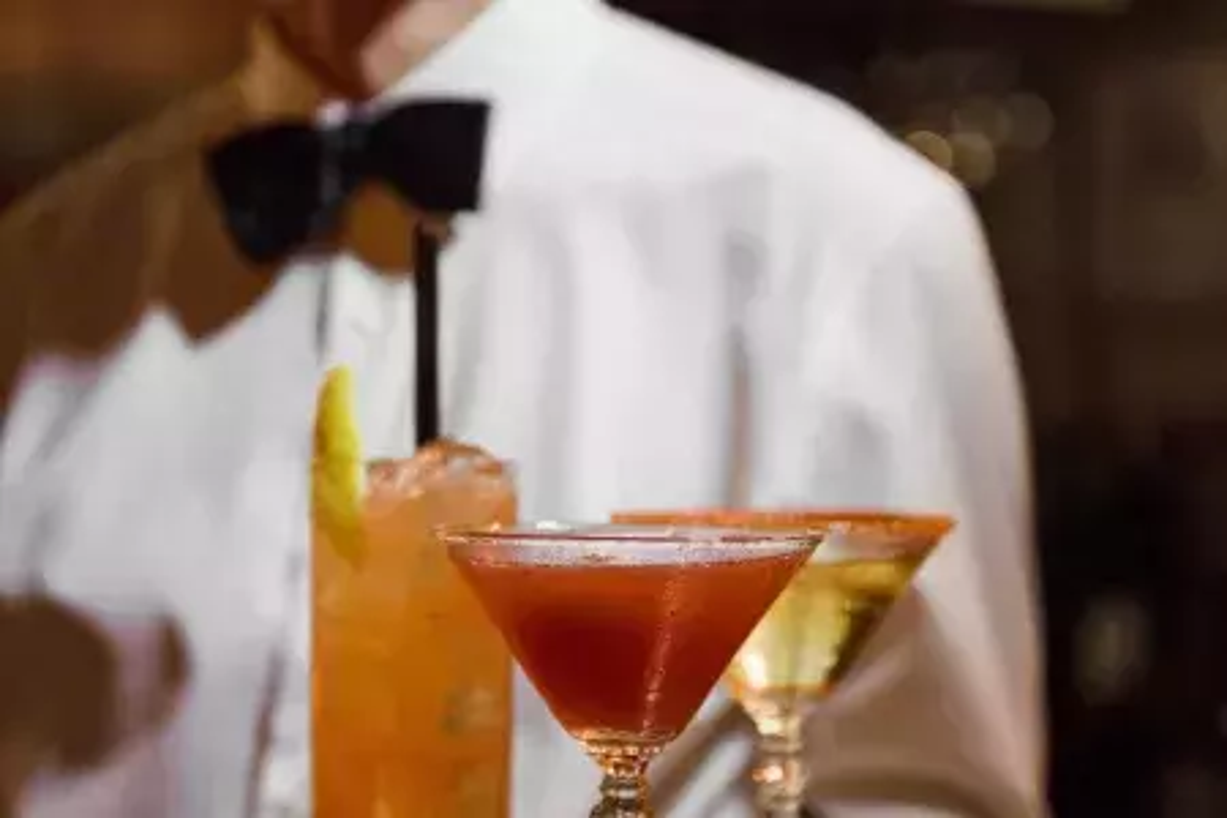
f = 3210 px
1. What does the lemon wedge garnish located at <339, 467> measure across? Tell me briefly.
That'd be about 0.6 inches.
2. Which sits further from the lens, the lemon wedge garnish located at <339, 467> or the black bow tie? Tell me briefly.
That would be the black bow tie.
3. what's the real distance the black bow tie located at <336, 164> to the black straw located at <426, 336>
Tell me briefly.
The distance is about 8.0 inches.
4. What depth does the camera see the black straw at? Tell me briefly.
Somewhere near 39.4 inches.
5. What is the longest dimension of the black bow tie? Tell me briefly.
Around 3.9 inches long.
